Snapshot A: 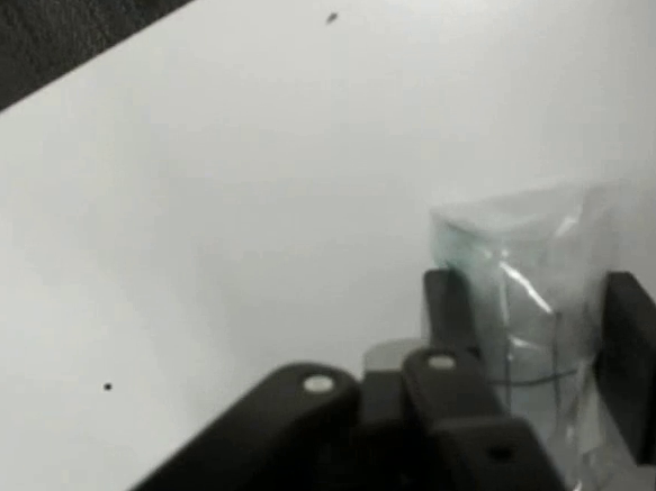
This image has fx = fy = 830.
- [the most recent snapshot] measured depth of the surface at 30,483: 0.184 meters
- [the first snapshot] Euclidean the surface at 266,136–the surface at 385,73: 0.026 meters
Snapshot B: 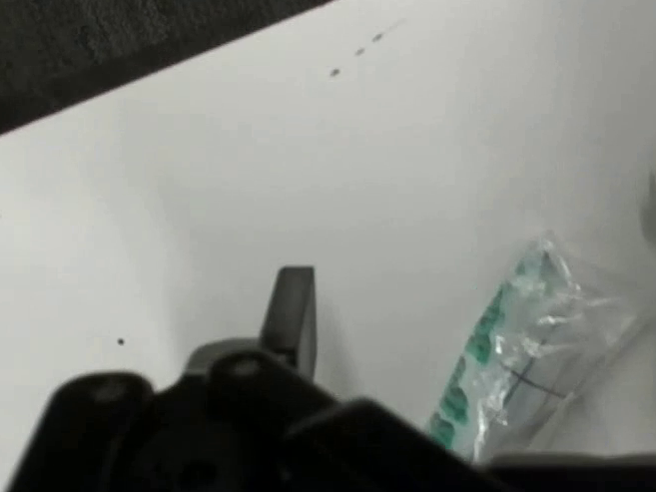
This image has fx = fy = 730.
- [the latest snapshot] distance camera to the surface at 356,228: 0.181 meters
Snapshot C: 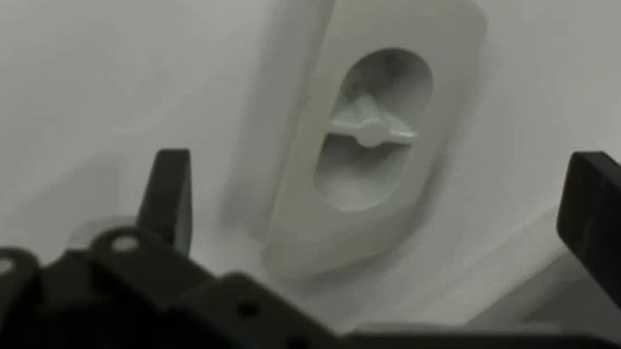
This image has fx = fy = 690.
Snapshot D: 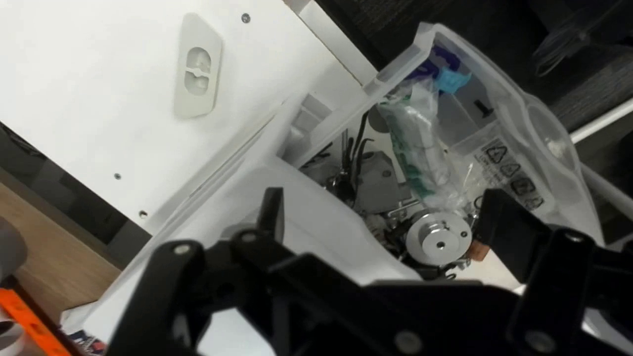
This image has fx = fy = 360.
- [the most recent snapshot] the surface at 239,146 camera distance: 0.365 meters
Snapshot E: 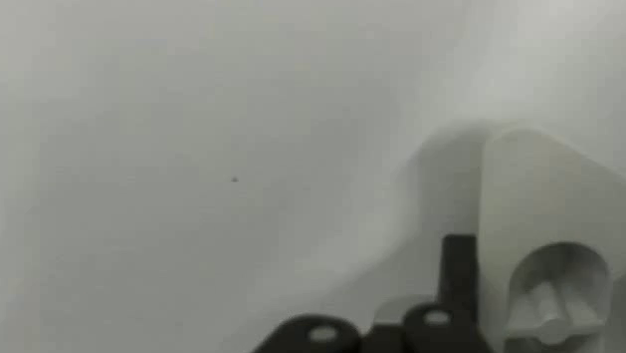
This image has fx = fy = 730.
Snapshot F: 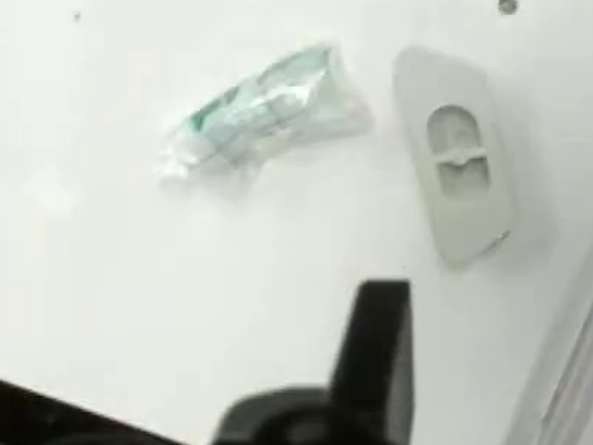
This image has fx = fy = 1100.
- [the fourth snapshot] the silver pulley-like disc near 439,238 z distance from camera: 0.239 meters
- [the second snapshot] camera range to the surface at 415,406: 0.196 meters
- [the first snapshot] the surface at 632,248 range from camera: 0.158 meters
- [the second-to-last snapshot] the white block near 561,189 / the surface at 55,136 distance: 0.102 meters
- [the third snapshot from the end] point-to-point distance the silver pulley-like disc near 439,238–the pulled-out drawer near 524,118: 0.095 meters
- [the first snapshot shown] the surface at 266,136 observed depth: 0.161 meters
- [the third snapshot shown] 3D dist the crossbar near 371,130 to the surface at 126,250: 0.068 meters
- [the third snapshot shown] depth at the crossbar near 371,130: 0.158 meters
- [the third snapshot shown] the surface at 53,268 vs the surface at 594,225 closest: the surface at 53,268
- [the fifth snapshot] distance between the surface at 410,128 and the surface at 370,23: 0.022 meters
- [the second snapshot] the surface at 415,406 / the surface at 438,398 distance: 0.007 meters
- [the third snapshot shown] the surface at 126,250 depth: 0.110 meters
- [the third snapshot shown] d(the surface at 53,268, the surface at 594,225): 0.111 meters
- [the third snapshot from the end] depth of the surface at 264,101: 0.342 meters
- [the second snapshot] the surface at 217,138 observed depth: 0.177 meters
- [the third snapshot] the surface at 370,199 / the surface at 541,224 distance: 0.060 meters
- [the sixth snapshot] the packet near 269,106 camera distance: 0.463 meters
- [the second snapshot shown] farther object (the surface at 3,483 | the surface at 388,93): the surface at 3,483
